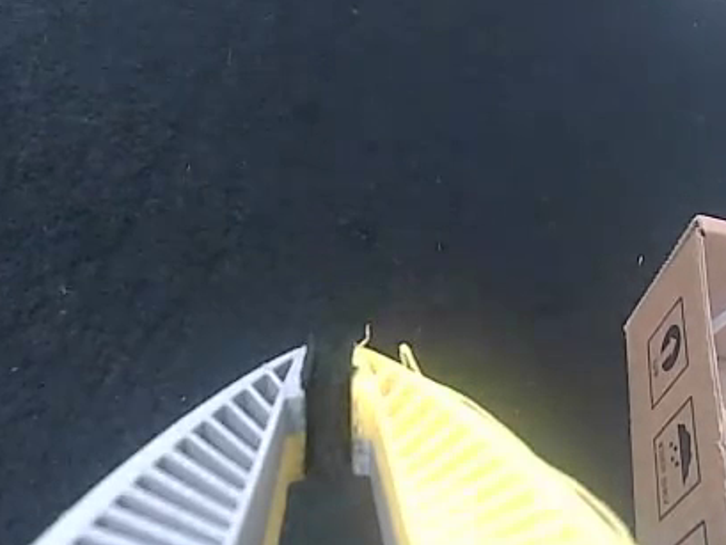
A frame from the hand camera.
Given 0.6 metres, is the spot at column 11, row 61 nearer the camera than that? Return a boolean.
True

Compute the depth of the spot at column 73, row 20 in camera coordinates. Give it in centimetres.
Depth: 31.2 centimetres.

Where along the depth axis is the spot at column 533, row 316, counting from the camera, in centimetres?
It's roughly 26.5 centimetres from the lens.

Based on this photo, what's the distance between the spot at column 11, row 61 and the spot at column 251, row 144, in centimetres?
roughly 9.1 centimetres

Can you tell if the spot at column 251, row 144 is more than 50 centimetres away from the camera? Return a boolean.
False

